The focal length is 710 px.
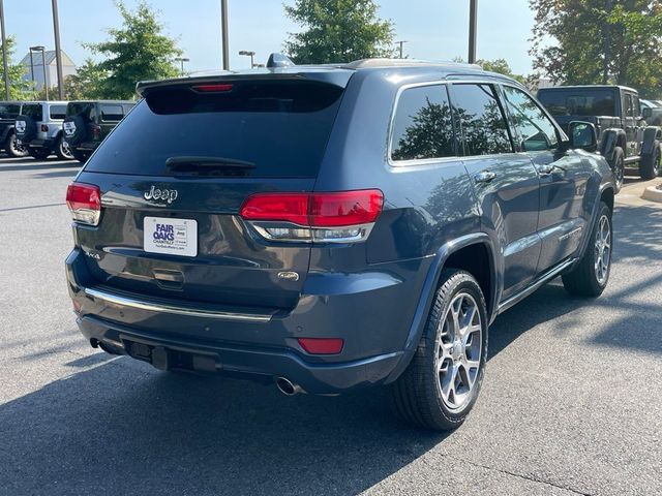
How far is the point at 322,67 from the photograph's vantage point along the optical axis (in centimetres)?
351

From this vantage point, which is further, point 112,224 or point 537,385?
point 537,385

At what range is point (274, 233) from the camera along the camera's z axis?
2.96 meters

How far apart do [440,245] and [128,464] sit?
178cm

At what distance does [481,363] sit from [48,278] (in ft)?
15.4

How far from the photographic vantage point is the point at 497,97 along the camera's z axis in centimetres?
448

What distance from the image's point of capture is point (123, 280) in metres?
3.47

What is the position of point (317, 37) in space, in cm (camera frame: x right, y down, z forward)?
(-48, -720, 2438)

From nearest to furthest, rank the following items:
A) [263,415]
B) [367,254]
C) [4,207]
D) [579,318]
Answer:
1. [367,254]
2. [263,415]
3. [579,318]
4. [4,207]

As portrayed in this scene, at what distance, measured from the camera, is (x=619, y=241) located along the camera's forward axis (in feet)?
28.6

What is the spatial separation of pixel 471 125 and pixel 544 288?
9.51ft

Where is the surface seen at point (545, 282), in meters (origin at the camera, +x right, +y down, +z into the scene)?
(1.52, 0.24, 5.04)

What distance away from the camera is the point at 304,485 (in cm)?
310

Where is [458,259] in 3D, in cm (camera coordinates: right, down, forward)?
(69, 6, 383)

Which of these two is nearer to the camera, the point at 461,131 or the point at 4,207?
the point at 461,131

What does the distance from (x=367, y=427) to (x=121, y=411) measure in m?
1.36

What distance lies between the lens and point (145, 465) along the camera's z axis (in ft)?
10.8

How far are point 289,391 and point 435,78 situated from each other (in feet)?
6.12

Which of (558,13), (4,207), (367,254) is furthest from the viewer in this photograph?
(558,13)

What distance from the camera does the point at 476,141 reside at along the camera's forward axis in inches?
159

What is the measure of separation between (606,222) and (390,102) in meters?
3.58

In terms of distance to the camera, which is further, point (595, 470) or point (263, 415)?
point (263, 415)

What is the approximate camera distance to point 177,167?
128 inches
